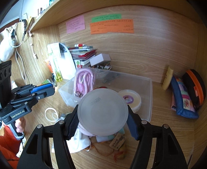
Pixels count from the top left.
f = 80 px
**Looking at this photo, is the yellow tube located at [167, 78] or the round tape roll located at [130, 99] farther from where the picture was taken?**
The yellow tube

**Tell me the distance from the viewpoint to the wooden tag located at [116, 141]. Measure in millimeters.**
151mm

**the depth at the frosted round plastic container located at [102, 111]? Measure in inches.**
3.8in

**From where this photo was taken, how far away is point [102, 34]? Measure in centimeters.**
32.4cm

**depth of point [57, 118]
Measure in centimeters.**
22.8cm

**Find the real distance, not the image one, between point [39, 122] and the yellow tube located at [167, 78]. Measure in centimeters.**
53.0cm

